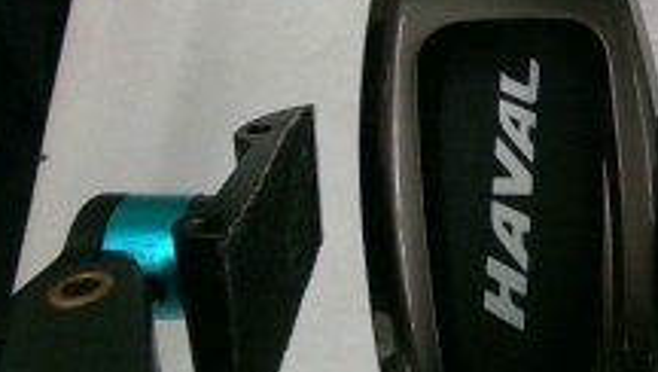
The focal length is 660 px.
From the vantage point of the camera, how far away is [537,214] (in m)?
0.076

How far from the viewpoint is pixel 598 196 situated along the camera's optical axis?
7.5cm

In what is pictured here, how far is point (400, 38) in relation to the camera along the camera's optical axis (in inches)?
3.17

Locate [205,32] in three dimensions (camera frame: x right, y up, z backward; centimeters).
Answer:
(-4.2, 5.4, -23.7)

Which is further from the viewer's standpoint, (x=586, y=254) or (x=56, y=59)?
(x=56, y=59)

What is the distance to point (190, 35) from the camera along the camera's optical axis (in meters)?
0.237

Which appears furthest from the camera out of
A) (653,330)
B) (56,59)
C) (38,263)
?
(56,59)

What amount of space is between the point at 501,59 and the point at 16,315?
57 millimetres

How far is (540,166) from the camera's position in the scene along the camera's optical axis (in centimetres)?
7.6

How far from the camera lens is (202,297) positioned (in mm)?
71

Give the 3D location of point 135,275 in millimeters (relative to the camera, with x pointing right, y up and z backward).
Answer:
(-19, -9, -72)

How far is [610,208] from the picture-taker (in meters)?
0.074

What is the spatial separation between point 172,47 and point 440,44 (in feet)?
0.577

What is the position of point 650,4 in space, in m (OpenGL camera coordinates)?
(0.112, 0.063, -0.213)

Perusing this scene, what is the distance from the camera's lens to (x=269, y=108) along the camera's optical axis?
0.228 m

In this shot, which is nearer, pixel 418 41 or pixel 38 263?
pixel 418 41

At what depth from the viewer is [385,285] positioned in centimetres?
7.7

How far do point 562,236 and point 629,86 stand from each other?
19 millimetres

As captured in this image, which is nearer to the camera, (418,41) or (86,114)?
(418,41)

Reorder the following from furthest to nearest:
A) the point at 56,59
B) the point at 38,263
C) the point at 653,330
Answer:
1. the point at 56,59
2. the point at 38,263
3. the point at 653,330

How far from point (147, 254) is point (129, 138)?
0.535 ft
